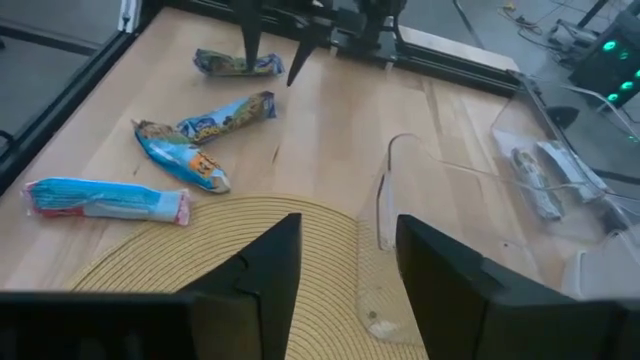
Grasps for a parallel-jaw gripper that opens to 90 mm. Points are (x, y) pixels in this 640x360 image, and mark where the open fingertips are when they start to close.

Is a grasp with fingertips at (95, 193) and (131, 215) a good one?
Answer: No

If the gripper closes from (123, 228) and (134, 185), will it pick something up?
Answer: Yes

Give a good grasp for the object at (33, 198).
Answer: [[109, 231], [125, 180]]

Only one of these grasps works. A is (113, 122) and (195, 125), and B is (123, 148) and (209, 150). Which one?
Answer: B

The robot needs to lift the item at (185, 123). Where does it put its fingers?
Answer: [[217, 107], [244, 140]]

